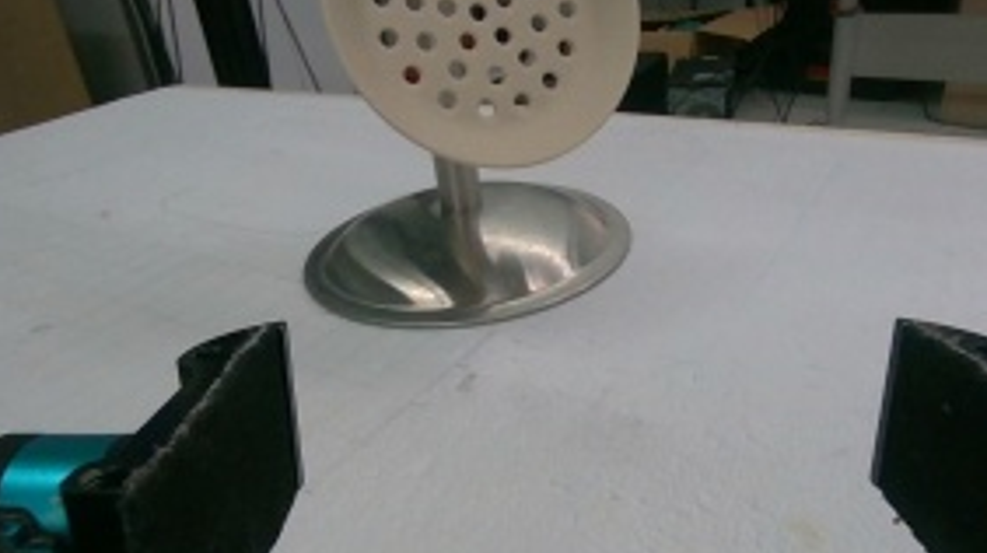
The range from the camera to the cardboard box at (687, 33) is 2.497 m.
